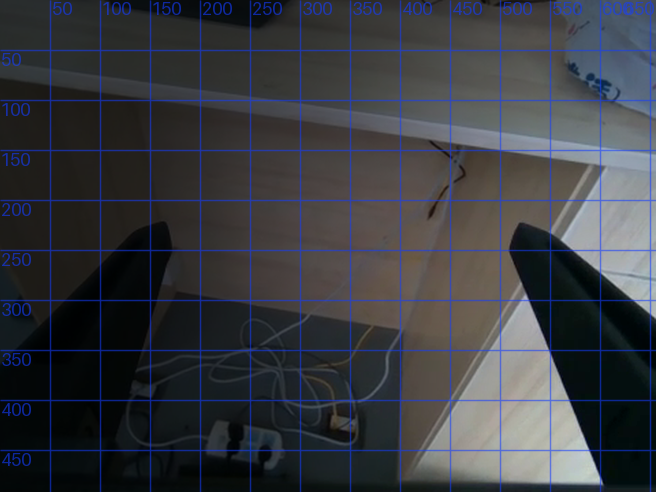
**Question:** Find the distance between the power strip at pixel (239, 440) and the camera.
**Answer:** 1068 mm.

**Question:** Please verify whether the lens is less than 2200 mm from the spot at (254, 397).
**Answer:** Yes.

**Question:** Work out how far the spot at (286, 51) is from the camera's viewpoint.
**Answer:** 521 mm.

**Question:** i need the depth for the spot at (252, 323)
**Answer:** 1313 mm.

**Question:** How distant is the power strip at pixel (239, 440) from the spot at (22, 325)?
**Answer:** 773 mm.

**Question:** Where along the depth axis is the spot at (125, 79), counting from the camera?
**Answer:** 436 mm.

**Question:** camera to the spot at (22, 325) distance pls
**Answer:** 1291 mm.

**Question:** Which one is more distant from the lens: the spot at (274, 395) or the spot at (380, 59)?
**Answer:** The spot at (274, 395).

